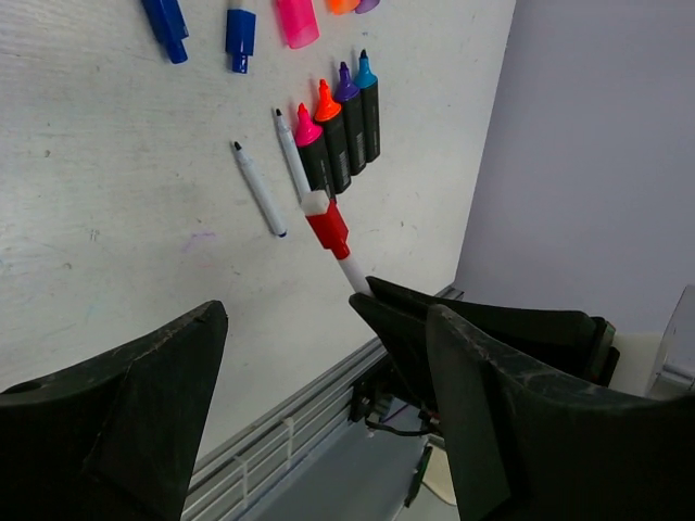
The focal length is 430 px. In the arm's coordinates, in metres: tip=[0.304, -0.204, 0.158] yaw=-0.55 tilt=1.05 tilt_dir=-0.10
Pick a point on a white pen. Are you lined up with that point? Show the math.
White pen: at (264, 200)
Going straight down, the gripper lands at: (97, 225)
Error right in the picture ≈ 0.114 m
Error up in the picture ≈ -0.019 m (measured in the arm's xy plane; from this camera angle, the point appears above the landing spot)
Picture right, in the arm's axes = (cos(yaw), sin(yaw)) = (cos(-0.55), sin(-0.55)) = (0.853, -0.523)
Picture up, in the arm's axes = (-sin(yaw), cos(yaw)) = (0.523, 0.853)
Move = error right · picture right + error up · picture up = 0.114 · (0.853, -0.523) + (-0.019) · (0.523, 0.853) = (0.087, -0.076) m
Goal = tip + move = (0.304, -0.204) + (0.087, -0.076) = (0.391, -0.280) m
Length of the move = √(0.087² + (-0.076)²) = 0.116 m
Lined up (within 0.02 m)? 0.116 ≥ 0.02, so no
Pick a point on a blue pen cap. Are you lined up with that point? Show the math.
Blue pen cap: at (240, 21)
Going straight down, the gripper lands at: (97, 225)
Error right in the picture ≈ 0.102 m
Error up in the picture ≈ 0.093 m
Picture right, in the arm's axes = (cos(yaw), sin(yaw)) = (cos(-0.55), sin(-0.55)) = (0.853, -0.523)
Picture up, in the arm's axes = (-sin(yaw), cos(yaw)) = (0.523, 0.853)
Move = error right · picture right + error up · picture up = 0.102 · (0.853, -0.523) + 0.093 · (0.523, 0.853) = (0.136, 0.026) m
Goal = tip + move = (0.304, -0.204) + (0.136, 0.026) = (0.440, -0.178) m
Length of the move = √(0.136² + 0.026²) = 0.138 m
Lined up (within 0.02 m)? 0.138 ≥ 0.02, so no
